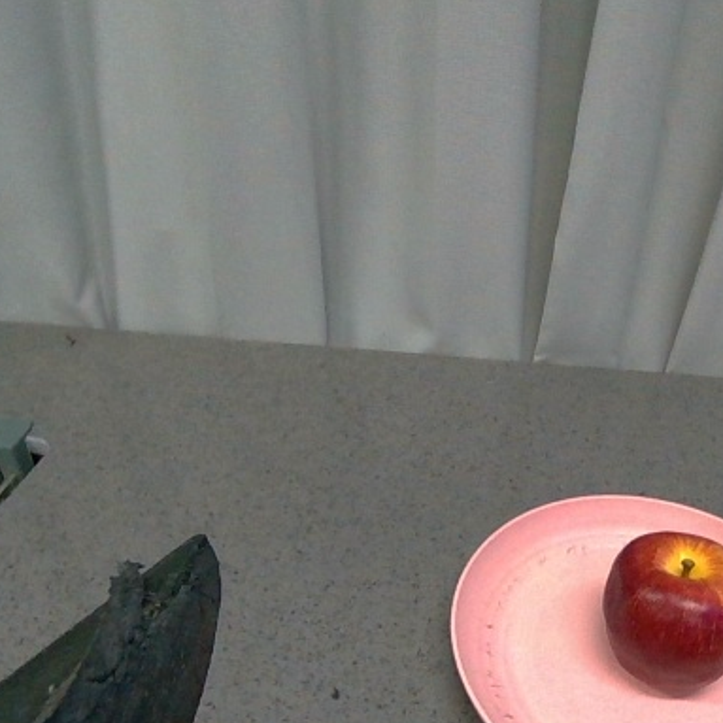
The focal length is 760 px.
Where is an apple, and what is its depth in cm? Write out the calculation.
Location: (676, 589)
Endpoints: (676, 533), (676, 693)
Span in pixels = 693 - 533 = 160 px
Real span ≈ 8.4 cm
Distance = focal length * real span / span in pixels = 760 * 8.4 / 160 = 39.9 cm
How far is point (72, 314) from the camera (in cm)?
76.5
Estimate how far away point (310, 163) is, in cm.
65.7
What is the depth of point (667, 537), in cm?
41.6
